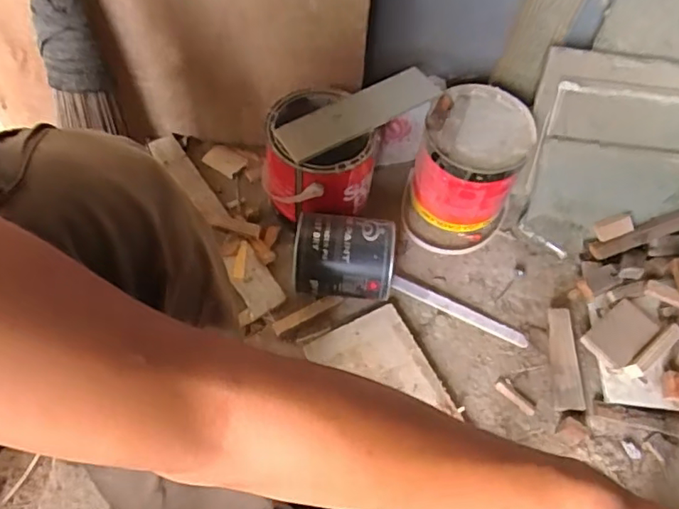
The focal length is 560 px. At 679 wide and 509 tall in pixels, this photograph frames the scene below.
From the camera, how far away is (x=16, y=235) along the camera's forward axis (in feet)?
0.700

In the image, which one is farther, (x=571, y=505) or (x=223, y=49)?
(x=223, y=49)

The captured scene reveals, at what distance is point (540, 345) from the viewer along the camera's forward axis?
0.773m

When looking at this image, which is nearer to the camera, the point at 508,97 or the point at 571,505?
the point at 571,505

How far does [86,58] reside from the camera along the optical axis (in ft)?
2.020

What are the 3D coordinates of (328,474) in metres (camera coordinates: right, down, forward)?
(-0.005, 0.105, 0.270)

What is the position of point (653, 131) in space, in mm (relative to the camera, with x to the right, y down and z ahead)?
(445, -174, 797)

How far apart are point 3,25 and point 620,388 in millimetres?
910

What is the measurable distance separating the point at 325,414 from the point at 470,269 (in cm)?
60.0

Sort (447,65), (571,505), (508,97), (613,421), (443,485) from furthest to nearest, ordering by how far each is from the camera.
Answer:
1. (447,65)
2. (508,97)
3. (613,421)
4. (571,505)
5. (443,485)

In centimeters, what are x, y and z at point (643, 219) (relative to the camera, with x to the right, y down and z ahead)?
(45.0, -5.2, 83.1)

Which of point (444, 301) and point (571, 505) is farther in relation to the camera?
point (444, 301)

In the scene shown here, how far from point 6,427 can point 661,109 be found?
2.812ft

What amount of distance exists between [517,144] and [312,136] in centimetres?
27.7

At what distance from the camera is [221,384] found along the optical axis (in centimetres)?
24.2

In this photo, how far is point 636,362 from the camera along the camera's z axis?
73.1 cm

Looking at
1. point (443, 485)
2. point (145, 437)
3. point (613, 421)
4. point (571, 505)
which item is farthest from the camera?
point (613, 421)

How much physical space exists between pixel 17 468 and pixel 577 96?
2.855 feet

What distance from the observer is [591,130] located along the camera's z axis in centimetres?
79.8

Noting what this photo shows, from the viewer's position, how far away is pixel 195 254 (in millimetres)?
311

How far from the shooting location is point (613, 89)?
776 millimetres

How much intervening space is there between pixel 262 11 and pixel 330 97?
149 millimetres

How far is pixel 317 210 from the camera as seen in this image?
76.1cm
